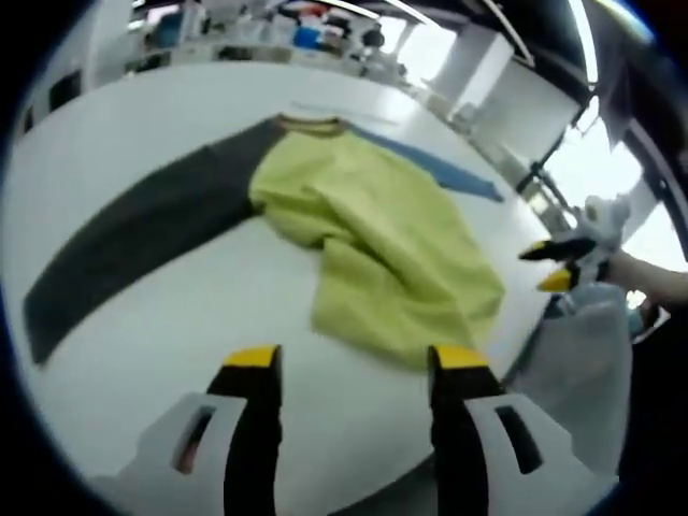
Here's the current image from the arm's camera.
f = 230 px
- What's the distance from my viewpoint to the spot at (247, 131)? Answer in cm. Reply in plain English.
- About 27.2 centimetres from the camera.
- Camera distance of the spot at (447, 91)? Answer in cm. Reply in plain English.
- About 339.1 centimetres from the camera.
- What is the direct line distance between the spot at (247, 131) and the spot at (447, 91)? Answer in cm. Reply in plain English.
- Somewhere around 473.9 centimetres.
